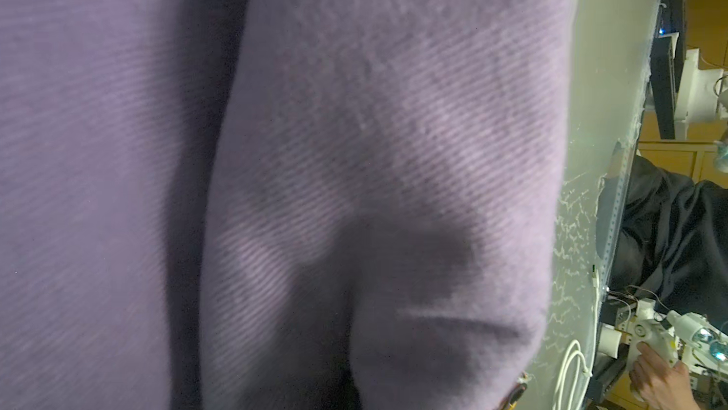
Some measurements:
<question>If you want to line up with the fabric at column 104, row 286, is it a left or a right move? Use a full sentence.</question>
<answer>For alignment with the fabric at column 104, row 286, the direction of travel is left.</answer>
<question>how much up/down does the arm need to go, in the gripper's frame, to face the fabric at column 104, row 286 straight on
Use a full sentence.</question>
<answer>The vertical component of the fabric at column 104, row 286's offset from the gripper axis, in the wrist image, is 4.9 cm up.</answer>
